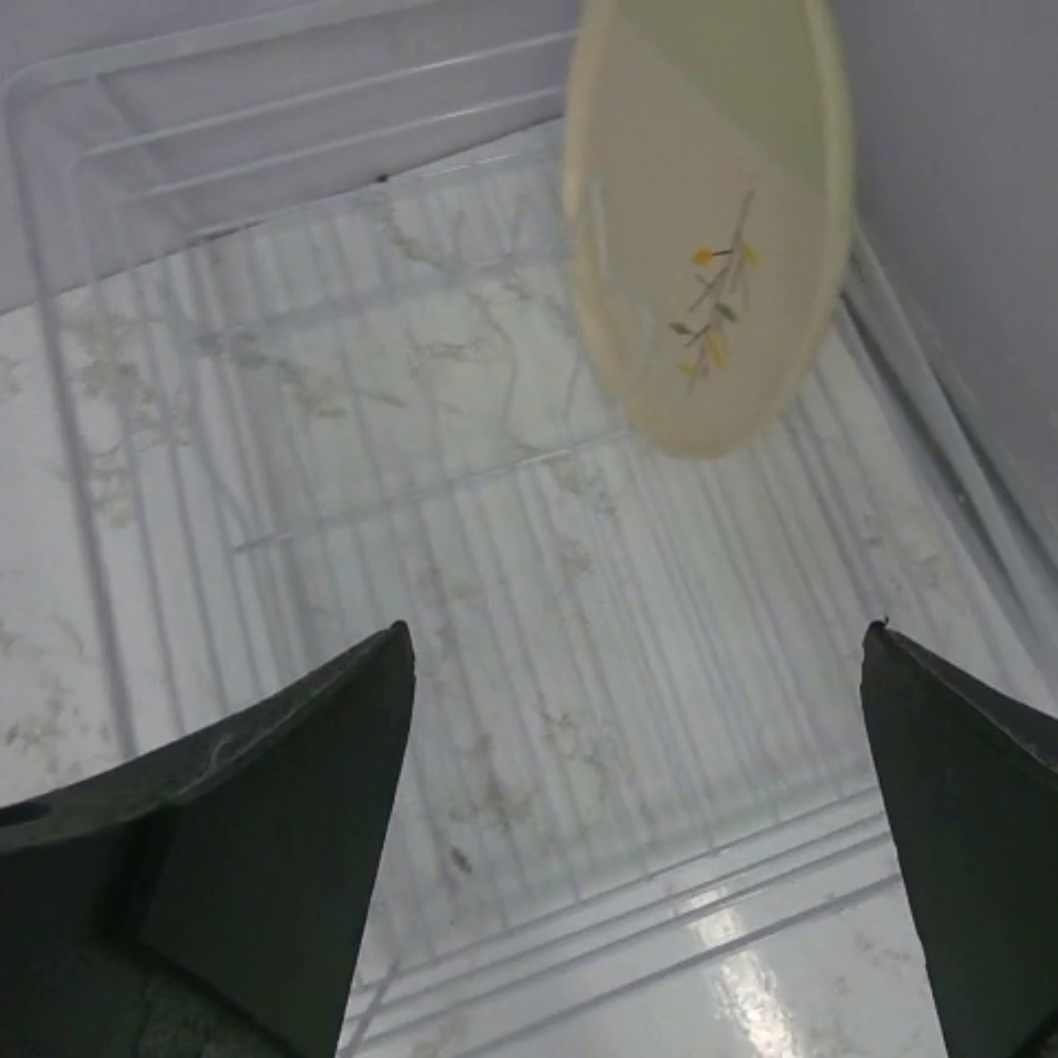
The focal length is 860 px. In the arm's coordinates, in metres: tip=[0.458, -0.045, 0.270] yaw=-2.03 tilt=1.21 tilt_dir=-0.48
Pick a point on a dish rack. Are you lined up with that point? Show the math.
Dish rack: at (278, 441)
Spot straight below the gripper: (621, 765)
Error right in the picture ≈ -0.169 m
Error up in the picture ≈ 0.154 m
Picture right, in the arm's axes = (cos(yaw), sin(yaw)) = (cos(-2.03), sin(-2.03)) = (-0.443, -0.896)
Picture up, in the arm's axes = (-sin(yaw), cos(yaw)) = (0.896, -0.443)
Move = error right × picture right + error up × picture up = -0.169 × (-0.443, -0.896) + 0.154 × (0.896, -0.443) = (0.213, 0.083) m
Target = tip + move = (0.458, -0.045) + (0.213, 0.083) = (0.671, 0.038) m
Length of the move = √(0.213² + 0.083²) = 0.229 m
Lined up (within 0.02 m)? 0.229 ≥ 0.02, so no
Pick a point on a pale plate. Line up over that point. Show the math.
Pale plate: at (706, 221)
Spot straight below the gripper: (621, 765)
Error right in the picture ≈ 0.032 m
Error up in the picture ≈ 0.191 m
Picture right, in the arm's axes = (cos(yaw), sin(yaw)) = (cos(-2.03), sin(-2.03)) = (-0.443, -0.896)
Picture up, in the arm's axes = (-sin(yaw), cos(yaw)) = (0.896, -0.443)
Move = error right × picture right + error up × picture up = 0.032 × (-0.443, -0.896) + 0.191 × (0.896, -0.443) = (0.157, -0.113) m
Target = tip + move = (0.458, -0.045) + (0.157, -0.113) = (0.615, -0.158) m
Length of the move = √(0.157² + (-0.113)²) = 0.193 m
Lined up before moving (within 0.02 m)? 0.193 ≥ 0.02, so no
